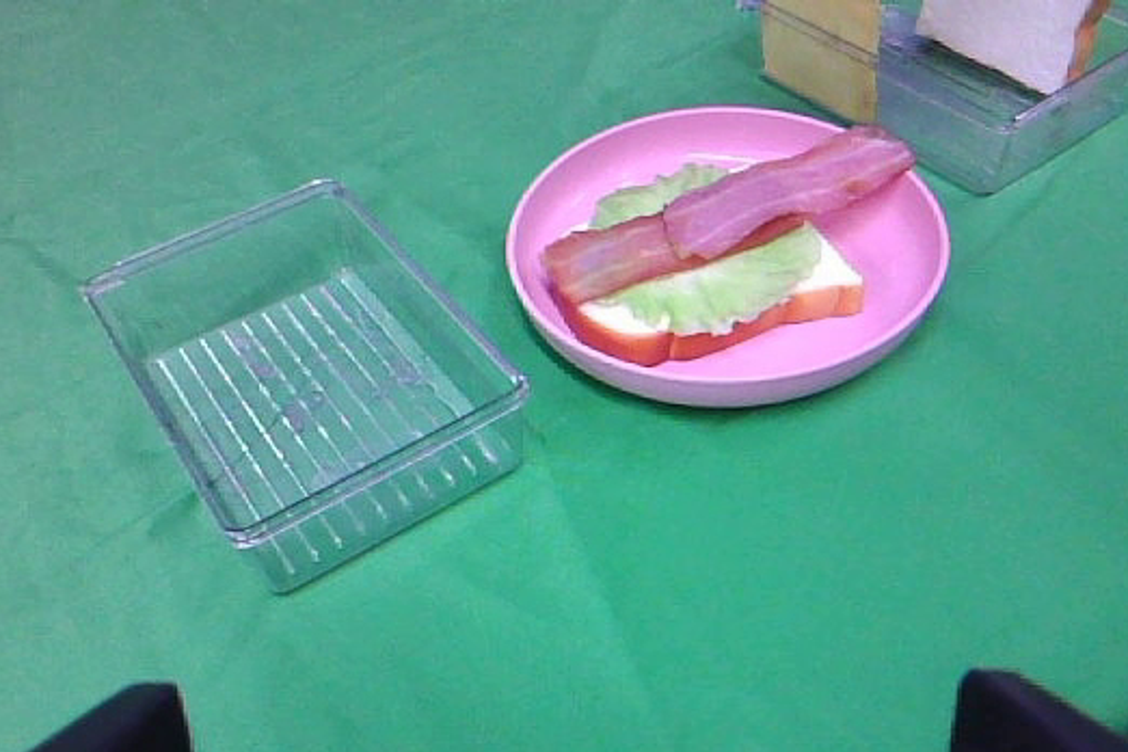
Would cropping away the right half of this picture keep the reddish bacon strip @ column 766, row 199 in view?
No.

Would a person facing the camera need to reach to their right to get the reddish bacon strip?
No.

